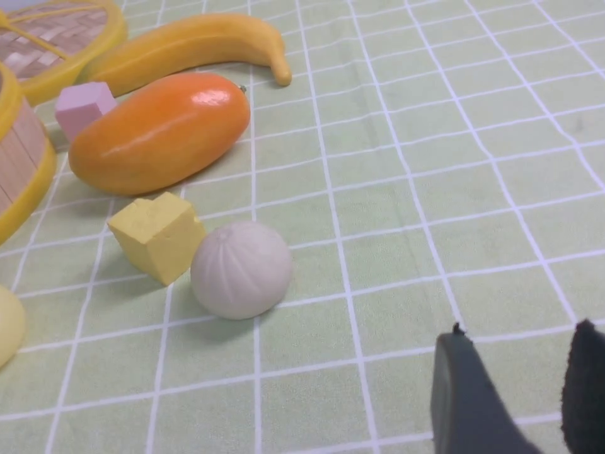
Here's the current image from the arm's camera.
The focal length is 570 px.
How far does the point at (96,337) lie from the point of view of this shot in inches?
Approximately 11.8 in
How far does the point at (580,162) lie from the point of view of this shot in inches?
Approximately 13.0 in
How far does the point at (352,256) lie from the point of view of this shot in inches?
Approximately 12.2 in
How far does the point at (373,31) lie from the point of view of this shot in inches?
Approximately 19.8 in
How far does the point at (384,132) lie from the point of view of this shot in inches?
Approximately 15.3 in
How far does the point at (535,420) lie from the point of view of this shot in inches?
Approximately 9.0 in
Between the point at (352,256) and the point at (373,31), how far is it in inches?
Approximately 10.6 in
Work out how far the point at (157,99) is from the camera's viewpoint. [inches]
Approximately 14.4 in
